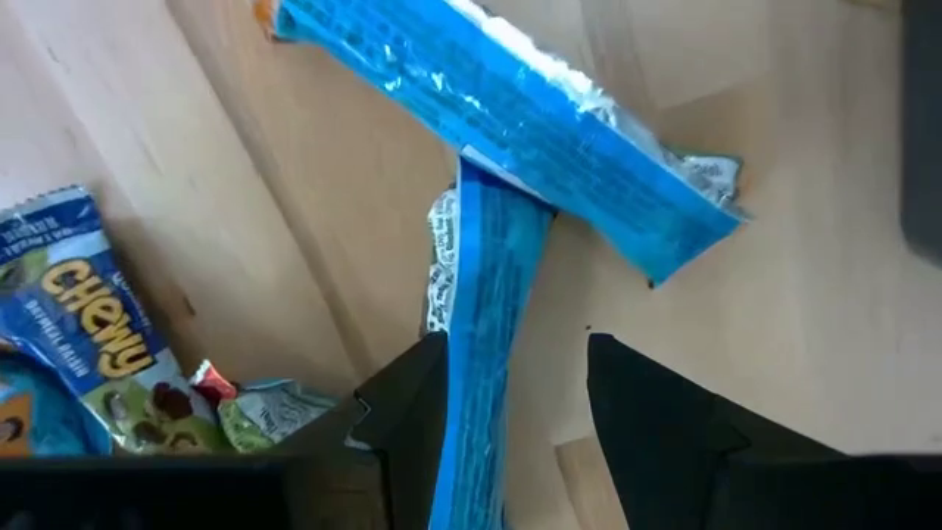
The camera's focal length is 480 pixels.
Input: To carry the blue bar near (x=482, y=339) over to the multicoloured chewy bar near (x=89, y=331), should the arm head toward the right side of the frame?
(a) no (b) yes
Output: (a) no
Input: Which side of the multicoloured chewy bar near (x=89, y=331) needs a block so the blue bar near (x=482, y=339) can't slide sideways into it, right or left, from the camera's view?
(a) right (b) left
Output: (a) right
